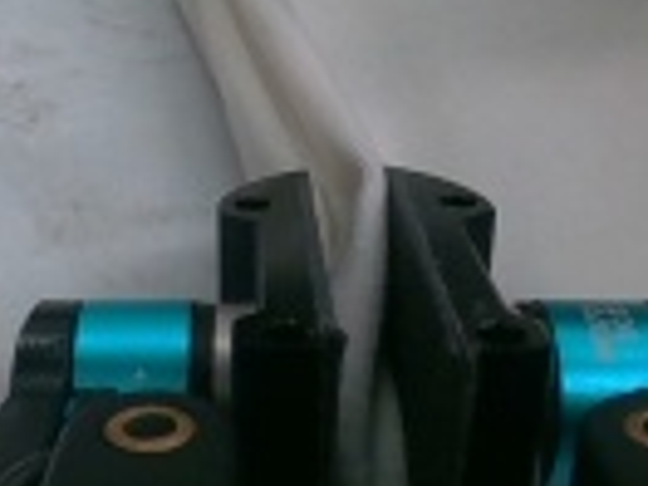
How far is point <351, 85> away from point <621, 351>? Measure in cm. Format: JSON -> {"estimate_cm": 5.3}
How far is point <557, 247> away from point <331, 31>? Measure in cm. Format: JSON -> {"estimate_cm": 3.9}
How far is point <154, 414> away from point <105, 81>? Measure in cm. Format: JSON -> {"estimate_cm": 6.4}
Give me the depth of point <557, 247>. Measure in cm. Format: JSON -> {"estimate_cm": 11.8}
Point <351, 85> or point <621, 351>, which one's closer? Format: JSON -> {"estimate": "point <621, 351>"}
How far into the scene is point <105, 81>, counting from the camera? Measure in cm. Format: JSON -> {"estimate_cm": 12.8}
